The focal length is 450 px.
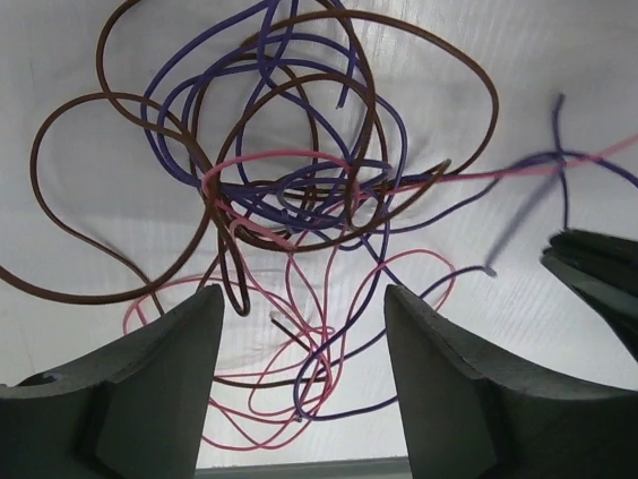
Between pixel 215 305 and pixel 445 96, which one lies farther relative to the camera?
pixel 445 96

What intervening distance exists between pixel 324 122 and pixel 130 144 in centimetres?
6.5

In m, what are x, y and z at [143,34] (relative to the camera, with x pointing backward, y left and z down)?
(-0.127, 0.051, -0.060)

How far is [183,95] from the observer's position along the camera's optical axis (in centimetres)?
13.9

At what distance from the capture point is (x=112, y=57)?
0.424 ft

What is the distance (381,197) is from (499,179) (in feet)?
0.165

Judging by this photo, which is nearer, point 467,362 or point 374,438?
point 467,362

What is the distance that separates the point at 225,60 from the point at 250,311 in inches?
4.27

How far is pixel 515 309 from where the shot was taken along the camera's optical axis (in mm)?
226

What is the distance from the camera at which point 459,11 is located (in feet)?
0.457

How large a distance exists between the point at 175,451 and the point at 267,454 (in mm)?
190

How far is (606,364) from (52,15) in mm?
321

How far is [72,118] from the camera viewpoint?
0.137 meters

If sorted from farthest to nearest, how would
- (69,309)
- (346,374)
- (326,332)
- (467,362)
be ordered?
(346,374) → (326,332) → (69,309) → (467,362)

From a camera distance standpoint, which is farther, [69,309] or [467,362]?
[69,309]

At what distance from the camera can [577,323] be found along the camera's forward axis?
0.241 metres

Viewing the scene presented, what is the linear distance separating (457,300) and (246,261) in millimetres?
105

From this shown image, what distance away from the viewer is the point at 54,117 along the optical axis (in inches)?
5.31

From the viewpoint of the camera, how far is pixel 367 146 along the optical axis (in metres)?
0.155

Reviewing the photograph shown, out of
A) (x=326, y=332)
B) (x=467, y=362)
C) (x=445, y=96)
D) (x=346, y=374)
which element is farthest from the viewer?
(x=346, y=374)

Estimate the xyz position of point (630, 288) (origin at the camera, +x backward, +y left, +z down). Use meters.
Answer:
(-0.138, -0.096, 0.015)

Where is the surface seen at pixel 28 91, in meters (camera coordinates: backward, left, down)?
(-0.130, 0.087, -0.045)

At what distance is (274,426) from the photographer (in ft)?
0.818
